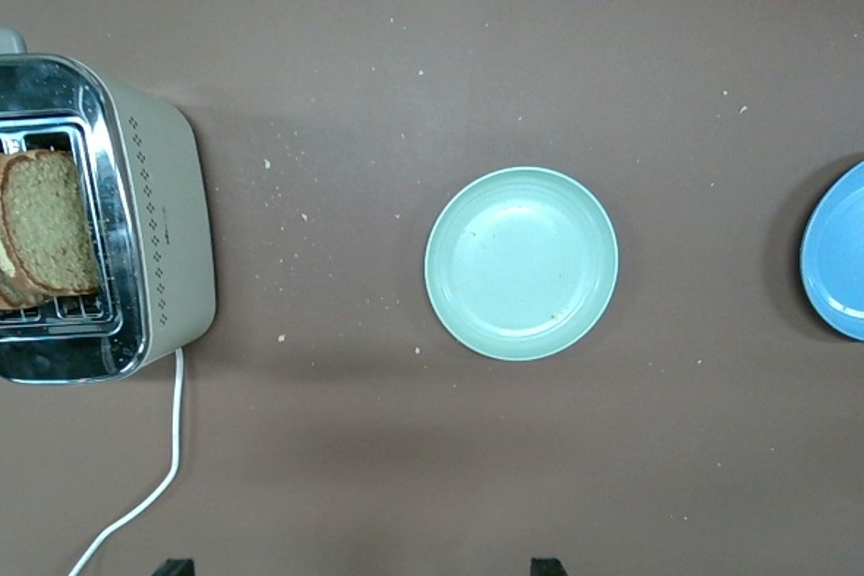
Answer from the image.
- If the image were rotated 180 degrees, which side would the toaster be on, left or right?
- right
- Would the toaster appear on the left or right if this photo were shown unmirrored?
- left
